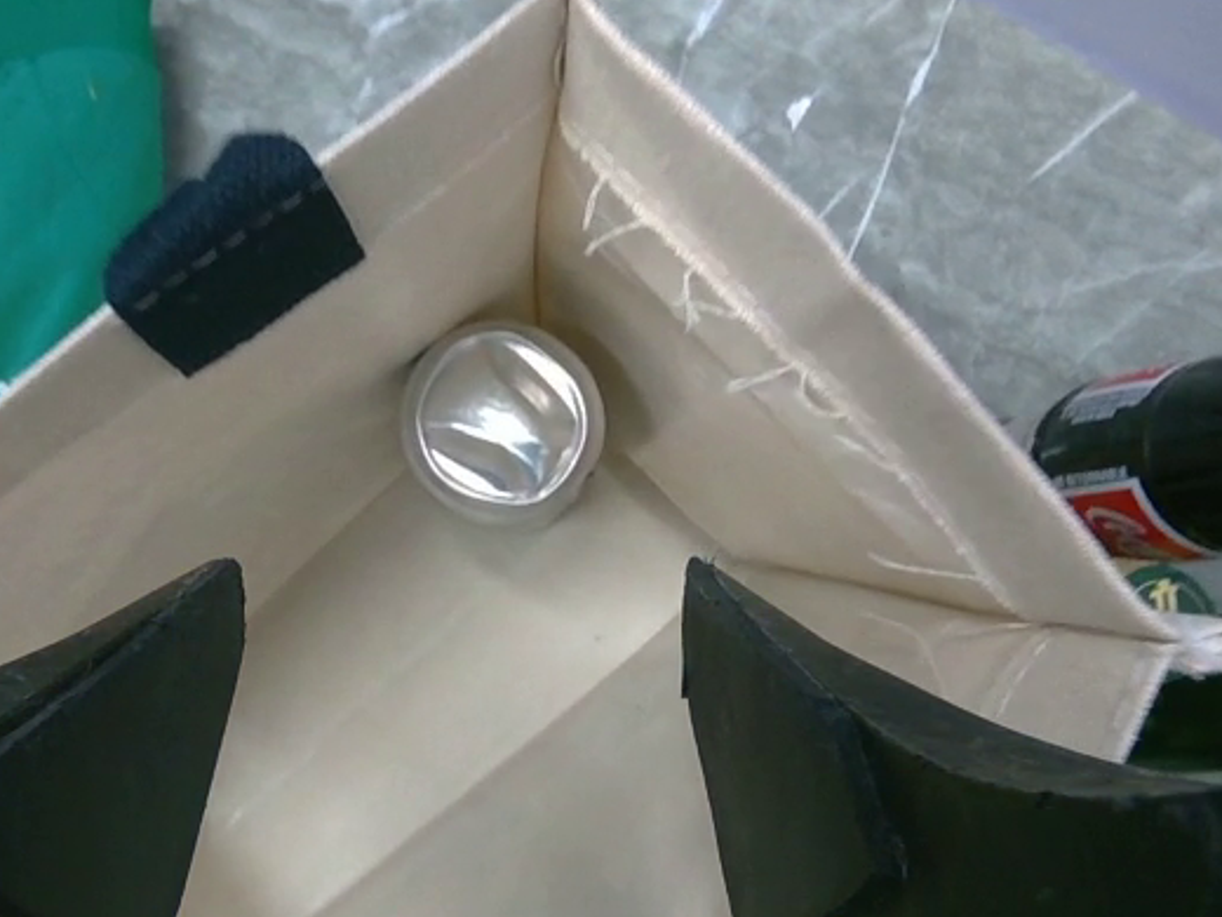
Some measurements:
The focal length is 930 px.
Operator: Which side of the small can located at (501, 436) is the beverage located at (1126, 447) not on, right or left?
Robot: left
Operator: Suppose I mirror this picture across its horizontal axis. Would the beverage located at (1126, 447) then appear on the left or right?
Robot: right
